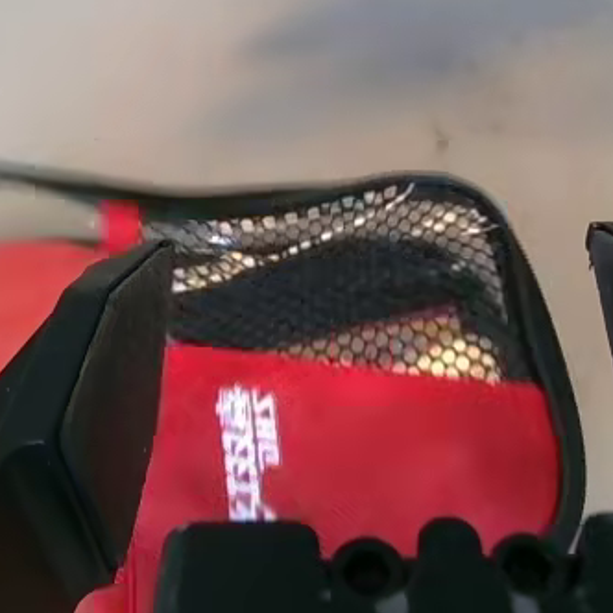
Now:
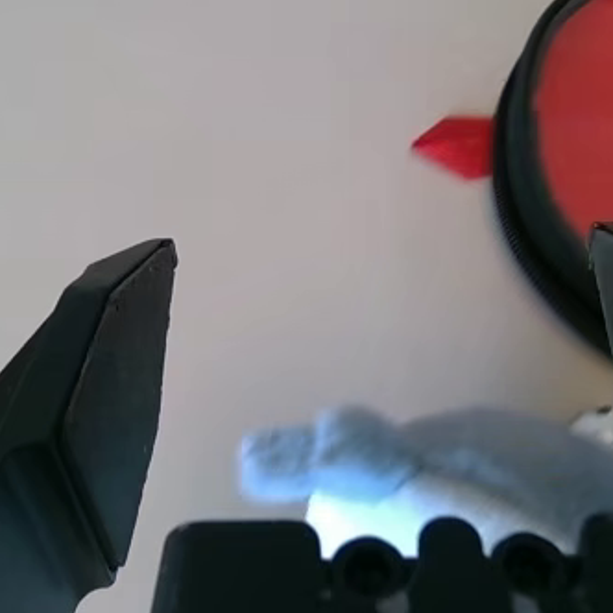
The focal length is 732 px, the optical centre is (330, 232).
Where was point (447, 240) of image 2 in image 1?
hidden
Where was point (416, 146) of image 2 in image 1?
hidden
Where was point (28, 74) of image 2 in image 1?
out of view
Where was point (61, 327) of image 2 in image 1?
on the gripper
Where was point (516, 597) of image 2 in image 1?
on the gripper
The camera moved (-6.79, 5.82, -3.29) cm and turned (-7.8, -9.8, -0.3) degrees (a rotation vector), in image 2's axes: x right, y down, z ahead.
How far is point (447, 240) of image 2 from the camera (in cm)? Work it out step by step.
Same point in image 1: hidden, so can't triangulate
Depth ≈ 24.3 cm
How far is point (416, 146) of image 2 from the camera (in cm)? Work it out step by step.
Same point in image 1: hidden, so can't triangulate
Depth ≈ 26.6 cm
